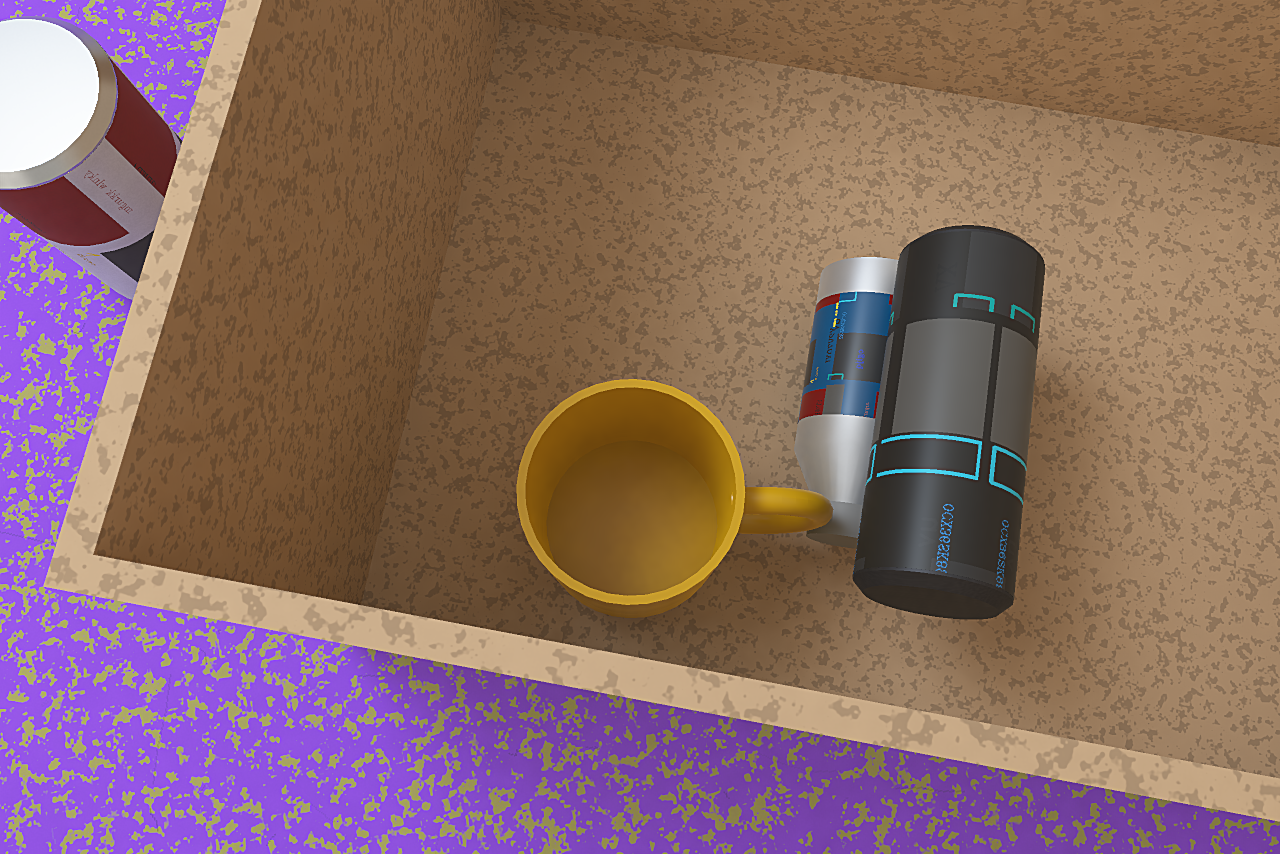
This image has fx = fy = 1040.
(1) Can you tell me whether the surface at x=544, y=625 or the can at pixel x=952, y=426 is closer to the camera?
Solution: That's the can at pixel x=952, y=426.
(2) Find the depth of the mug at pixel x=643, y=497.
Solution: About 43.9 cm from the camera.
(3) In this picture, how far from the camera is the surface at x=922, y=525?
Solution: Approximately 33.6 cm.
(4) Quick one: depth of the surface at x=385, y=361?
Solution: About 40.5 cm from the camera.
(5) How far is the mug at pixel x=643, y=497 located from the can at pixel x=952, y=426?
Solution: It's about 14.2 cm.
